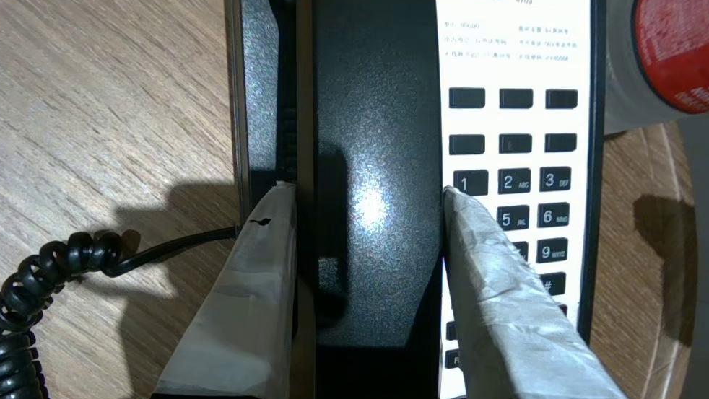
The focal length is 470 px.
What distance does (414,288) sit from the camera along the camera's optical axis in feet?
0.319

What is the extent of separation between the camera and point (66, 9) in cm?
18.5

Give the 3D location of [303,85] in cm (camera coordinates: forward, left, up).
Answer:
(10.0, 1.1, 2.4)

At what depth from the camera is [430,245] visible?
99mm

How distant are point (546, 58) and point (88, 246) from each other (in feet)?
0.619

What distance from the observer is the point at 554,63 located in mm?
189

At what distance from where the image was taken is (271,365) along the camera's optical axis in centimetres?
6.2

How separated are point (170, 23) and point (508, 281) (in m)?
0.180

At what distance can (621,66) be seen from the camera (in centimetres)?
19.8

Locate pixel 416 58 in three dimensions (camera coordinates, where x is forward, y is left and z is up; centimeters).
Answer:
(10.3, -1.3, 3.0)

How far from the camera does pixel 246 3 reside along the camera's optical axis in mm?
159

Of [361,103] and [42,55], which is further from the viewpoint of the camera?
[42,55]

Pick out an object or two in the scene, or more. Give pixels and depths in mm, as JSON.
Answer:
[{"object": "black phone handset", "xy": [379, 174], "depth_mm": 97}]

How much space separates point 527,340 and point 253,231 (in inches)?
1.99

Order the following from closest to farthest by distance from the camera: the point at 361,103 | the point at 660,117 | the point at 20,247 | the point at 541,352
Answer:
the point at 541,352 < the point at 361,103 < the point at 20,247 < the point at 660,117

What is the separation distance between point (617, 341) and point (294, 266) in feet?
0.845

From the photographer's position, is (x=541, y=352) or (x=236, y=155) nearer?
(x=541, y=352)

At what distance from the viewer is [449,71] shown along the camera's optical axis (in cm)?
17.4
